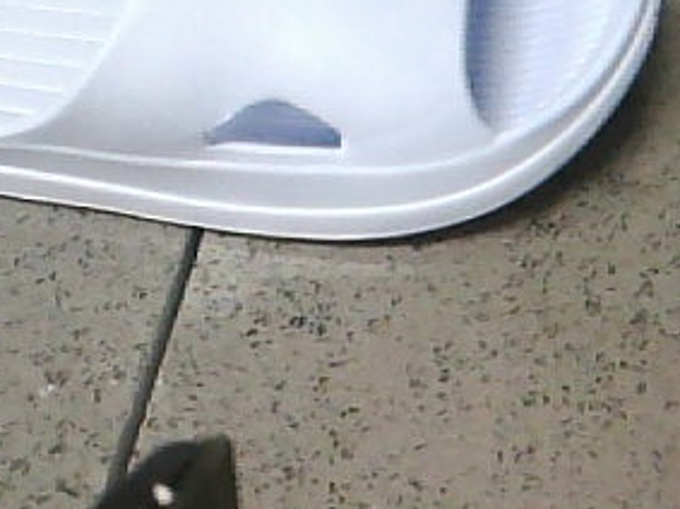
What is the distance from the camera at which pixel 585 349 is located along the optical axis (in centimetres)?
26.8

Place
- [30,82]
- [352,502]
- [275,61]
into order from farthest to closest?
[30,82] → [275,61] → [352,502]

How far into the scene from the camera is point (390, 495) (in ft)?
0.834

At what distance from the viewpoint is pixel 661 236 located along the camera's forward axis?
0.283m

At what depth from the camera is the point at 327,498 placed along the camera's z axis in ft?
0.840

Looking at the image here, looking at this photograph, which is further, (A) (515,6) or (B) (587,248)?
(A) (515,6)

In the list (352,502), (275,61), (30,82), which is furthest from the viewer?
(30,82)

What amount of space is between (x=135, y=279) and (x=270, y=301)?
1.35 inches

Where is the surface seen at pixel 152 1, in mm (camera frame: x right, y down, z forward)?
(-42, -58, 275)

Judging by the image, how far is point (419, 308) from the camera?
0.281m

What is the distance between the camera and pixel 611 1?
291 millimetres

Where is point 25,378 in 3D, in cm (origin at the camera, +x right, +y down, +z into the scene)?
(-7.1, 2.8, 28.5)

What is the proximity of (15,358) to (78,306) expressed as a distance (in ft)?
0.059

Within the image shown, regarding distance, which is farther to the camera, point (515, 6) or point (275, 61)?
point (515, 6)

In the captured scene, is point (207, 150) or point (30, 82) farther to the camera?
point (30, 82)

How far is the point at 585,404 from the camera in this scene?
0.260 meters

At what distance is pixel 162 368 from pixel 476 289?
7.5 centimetres

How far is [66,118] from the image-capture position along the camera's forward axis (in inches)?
11.18

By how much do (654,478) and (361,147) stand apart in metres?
0.100

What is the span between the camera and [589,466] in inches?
9.87

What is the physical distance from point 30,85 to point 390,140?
93 mm

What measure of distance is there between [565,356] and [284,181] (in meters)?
0.078

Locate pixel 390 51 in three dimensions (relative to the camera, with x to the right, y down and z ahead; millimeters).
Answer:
(12, -47, 275)
